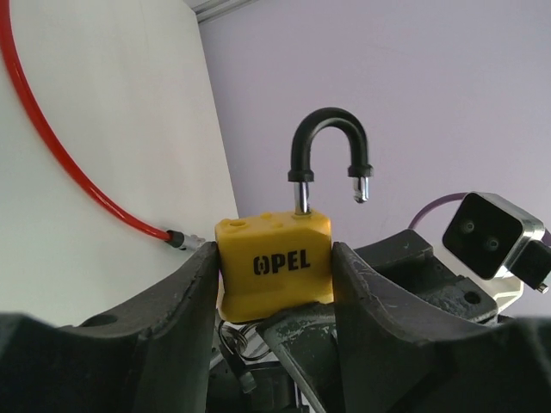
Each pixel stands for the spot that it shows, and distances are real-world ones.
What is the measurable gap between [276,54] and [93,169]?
0.548m

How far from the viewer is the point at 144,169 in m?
0.538

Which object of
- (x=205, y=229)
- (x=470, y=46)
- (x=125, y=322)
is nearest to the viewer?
(x=125, y=322)

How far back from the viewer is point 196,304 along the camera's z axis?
0.321ft

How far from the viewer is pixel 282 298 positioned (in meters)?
0.139

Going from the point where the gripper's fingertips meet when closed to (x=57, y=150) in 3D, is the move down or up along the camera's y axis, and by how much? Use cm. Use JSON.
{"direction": "up", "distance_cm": 7.8}

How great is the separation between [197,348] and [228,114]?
2.720ft

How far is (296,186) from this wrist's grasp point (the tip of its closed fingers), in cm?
2.8

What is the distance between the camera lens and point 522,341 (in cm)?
3.6

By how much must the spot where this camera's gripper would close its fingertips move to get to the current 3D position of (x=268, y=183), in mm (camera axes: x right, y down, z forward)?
(-17, -71, 704)

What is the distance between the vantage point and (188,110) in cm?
70.4

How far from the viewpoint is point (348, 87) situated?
0.798 metres

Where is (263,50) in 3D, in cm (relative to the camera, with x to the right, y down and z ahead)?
(-2.9, -36.2, 85.6)

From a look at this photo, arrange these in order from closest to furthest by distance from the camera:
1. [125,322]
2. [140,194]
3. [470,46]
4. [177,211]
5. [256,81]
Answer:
[125,322] < [140,194] < [177,211] < [470,46] < [256,81]

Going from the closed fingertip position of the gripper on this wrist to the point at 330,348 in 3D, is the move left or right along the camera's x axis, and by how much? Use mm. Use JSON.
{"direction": "right", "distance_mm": 22}

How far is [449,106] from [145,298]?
30.86 inches

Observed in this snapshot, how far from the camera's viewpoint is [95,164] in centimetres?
45.2

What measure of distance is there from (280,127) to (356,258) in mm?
748

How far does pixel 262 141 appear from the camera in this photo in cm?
85.7

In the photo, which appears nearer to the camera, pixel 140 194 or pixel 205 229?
pixel 140 194

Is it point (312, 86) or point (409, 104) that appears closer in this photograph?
point (409, 104)

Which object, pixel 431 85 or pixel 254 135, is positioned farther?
pixel 254 135

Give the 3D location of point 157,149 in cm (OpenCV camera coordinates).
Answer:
(-18.5, -9.0, 58.5)

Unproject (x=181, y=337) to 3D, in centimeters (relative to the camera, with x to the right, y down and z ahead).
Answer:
(-2.1, 3.0, 8.3)

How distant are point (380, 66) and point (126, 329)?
817 mm

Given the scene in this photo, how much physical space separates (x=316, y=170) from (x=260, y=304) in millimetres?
699

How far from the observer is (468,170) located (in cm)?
72.7
